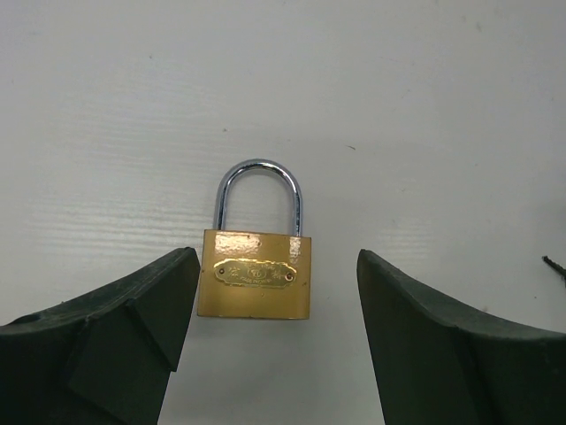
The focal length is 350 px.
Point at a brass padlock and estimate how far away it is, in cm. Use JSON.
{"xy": [254, 274], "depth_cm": 20.5}
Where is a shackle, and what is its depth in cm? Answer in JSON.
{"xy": [250, 164], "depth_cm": 23.1}
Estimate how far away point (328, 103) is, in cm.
25.6
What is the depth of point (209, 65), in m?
0.240
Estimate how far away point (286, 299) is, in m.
0.207
